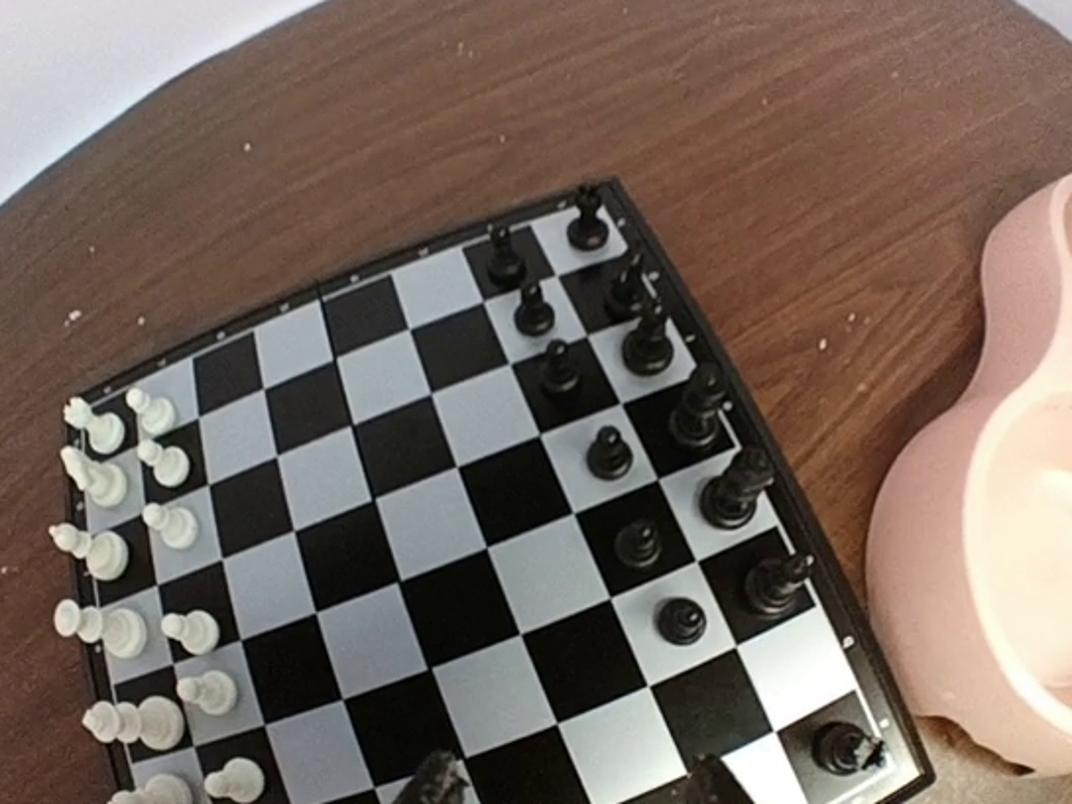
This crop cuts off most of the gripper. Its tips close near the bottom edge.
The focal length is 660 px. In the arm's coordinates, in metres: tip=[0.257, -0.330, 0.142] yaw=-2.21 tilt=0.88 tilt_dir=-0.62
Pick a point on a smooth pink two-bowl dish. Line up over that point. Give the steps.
Smooth pink two-bowl dish: pixel (1025, 549)
Where the gripper would land: (584, 761)
Offset right in the picture: about 0.176 m
Offset up in the picture: about 0.065 m
Picture right, in the arm's axes = (cos(yaw), sin(yaw)) = (cos(-2.21), sin(-2.21)) = (-0.597, -0.803)
Picture up, in the arm's axes = (-sin(yaw), cos(yaw)) = (0.803, -0.597)
Move = offset right * picture right + offset up * picture up = 0.176 * (-0.597, -0.803) + 0.065 * (0.803, -0.597) = (-0.053, -0.180) m
Goal = tip + move = (0.257, -0.330) + (-0.053, -0.180) = (0.204, -0.510) m
Length of the move = sqrt((-0.053)^2 + (-0.180)^2) = 0.188 m
Lined up already (within 0.02 m)? 0.188 >= 0.02, so no
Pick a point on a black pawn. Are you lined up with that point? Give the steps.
Black pawn: pixel (536, 315)
Where the gripper would land: (584, 761)
Offset right in the picture: about -0.018 m
Offset up in the picture: about 0.158 m
Picture right, in the arm's axes = (cos(yaw), sin(yaw)) = (cos(-2.21), sin(-2.21)) = (-0.597, -0.803)
Picture up, in the arm's axes = (-sin(yaw), cos(yaw)) = (0.803, -0.597)
Move = offset right * picture right + offset up * picture up = -0.018 * (-0.597, -0.803) + 0.158 * (0.803, -0.597) = (0.138, -0.080) m
Goal = tip + move = (0.257, -0.330) + (0.138, -0.080) = (0.395, -0.410) m
Length of the move = sqrt(0.138^2 + (-0.080)^2) = 0.160 m
Lined up (within 0.02 m)? 0.160 >= 0.02, so no
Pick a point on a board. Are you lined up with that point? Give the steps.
Board: pixel (408, 574)
Where the gripper would land: (584, 761)
Offset right in the picture: about -0.060 m
Offset up in the picture: about 0.061 m
Picture right, in the arm's axes = (cos(yaw), sin(yaw)) = (cos(-2.21), sin(-2.21)) = (-0.597, -0.803)
Picture up, in the arm's axes = (-sin(yaw), cos(yaw)) = (0.803, -0.597)
Move = offset right * picture right + offset up * picture up = -0.060 * (-0.597, -0.803) + 0.061 * (0.803, -0.597) = (0.085, 0.012) m
Goal = tip + move = (0.257, -0.330) + (0.085, 0.012) = (0.342, -0.318) m
Length of the move = sqrt(0.085^2 + 0.012^2) = 0.086 m
Lined up (within 0.02 m)? 0.086 >= 0.02, so no
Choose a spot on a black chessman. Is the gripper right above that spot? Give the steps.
Black chessman: pixel (728, 500)
Where the gripper would land: (584, 761)
Offset right in the picture: about 0.045 m
Offset up in the picture: about 0.080 m
Picture right, in the arm's axes = (cos(yaw), sin(yaw)) = (cos(-2.21), sin(-2.21)) = (-0.597, -0.803)
Picture up, in the arm's axes = (-sin(yaw), cos(yaw)) = (0.803, -0.597)
Move = offset right * picture right + offset up * picture up = 0.045 * (-0.597, -0.803) + 0.080 * (0.803, -0.597) = (0.037, -0.084) m
Goal = tip + move = (0.257, -0.330) + (0.037, -0.084) = (0.294, -0.414) m
Length of the move = sqrt(0.037^2 + (-0.084)^2) = 0.092 m
Lined up (within 0.02 m)? 0.092 >= 0.02, so no
